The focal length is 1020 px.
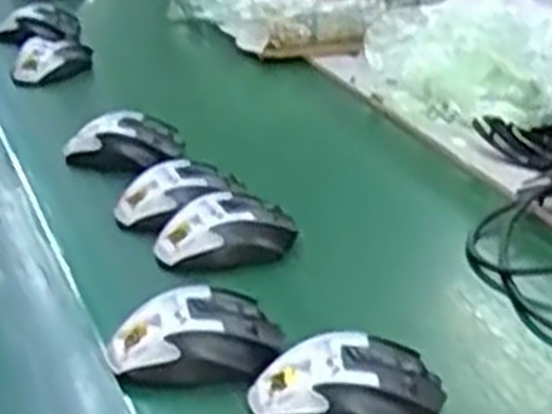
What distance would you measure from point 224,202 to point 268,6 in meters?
0.470

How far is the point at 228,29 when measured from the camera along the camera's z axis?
132.1 centimetres

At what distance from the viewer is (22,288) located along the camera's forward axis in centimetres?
79.1

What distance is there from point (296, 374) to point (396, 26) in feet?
2.120

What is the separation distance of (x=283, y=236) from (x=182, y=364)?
19.5cm

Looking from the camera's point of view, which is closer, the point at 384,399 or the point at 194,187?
the point at 384,399

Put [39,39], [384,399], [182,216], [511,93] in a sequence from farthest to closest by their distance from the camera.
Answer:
[39,39], [511,93], [182,216], [384,399]

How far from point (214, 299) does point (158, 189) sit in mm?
196

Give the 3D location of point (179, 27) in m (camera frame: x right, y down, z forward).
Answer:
(-0.133, -0.248, 1.406)

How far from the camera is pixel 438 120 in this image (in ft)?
3.438

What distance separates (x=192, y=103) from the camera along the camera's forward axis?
1.321 meters

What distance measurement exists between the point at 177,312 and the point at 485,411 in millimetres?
211

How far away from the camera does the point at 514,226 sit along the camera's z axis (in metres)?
0.846

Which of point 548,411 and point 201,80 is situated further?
point 201,80

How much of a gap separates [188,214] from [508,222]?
262mm

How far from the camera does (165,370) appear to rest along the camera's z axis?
2.178ft

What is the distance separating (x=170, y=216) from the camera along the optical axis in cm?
84.5

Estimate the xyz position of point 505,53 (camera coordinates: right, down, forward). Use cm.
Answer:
(22.6, -15.1, 101.7)

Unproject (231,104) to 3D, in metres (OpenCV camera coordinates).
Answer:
(-0.059, -0.134, 1.331)

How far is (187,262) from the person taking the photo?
0.804m

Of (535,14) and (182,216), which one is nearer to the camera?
(182,216)

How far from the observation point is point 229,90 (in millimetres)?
1345

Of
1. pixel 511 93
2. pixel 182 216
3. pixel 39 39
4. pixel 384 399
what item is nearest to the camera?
pixel 384 399
